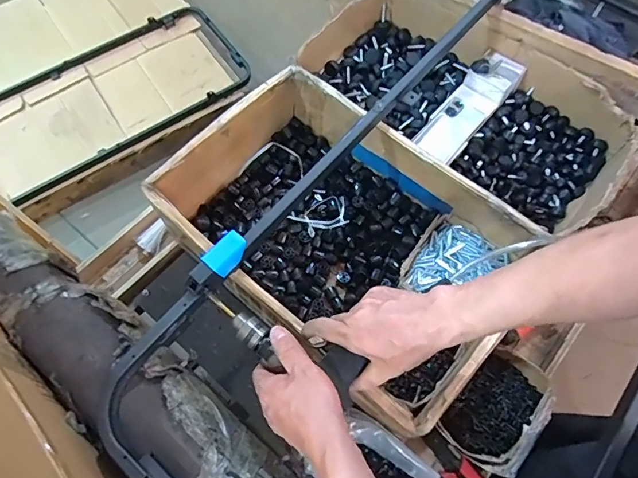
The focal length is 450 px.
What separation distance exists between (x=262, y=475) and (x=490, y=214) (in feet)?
1.568

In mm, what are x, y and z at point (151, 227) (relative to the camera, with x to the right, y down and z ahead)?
(-321, -23, 867)

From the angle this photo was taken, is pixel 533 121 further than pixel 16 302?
Yes

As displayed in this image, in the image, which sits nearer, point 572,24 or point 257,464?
point 257,464

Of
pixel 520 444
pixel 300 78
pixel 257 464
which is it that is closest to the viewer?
pixel 257 464

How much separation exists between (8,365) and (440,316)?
0.479 meters

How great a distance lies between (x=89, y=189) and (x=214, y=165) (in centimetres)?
104.1

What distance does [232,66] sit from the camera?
70.58 inches

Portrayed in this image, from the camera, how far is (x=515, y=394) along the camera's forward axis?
27.69 inches

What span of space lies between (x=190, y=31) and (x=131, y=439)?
1.768 metres

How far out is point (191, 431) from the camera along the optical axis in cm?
51.3

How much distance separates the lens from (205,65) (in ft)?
5.883

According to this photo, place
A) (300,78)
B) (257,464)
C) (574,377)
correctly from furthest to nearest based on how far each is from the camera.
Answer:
(574,377), (300,78), (257,464)

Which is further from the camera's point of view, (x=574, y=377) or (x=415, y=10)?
(x=574, y=377)

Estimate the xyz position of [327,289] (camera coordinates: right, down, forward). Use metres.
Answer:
(0.014, 0.086, 0.775)

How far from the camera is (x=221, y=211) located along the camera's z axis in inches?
31.39

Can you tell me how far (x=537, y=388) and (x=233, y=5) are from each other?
169.1 cm

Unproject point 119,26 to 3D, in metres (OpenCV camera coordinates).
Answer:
(-0.817, -0.871, 1.847)

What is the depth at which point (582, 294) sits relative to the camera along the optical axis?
402 millimetres

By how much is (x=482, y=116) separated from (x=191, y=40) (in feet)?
4.625

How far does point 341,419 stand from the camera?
46.3 cm

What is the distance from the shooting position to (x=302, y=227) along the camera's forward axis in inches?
32.12

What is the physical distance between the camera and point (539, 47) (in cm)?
84.4
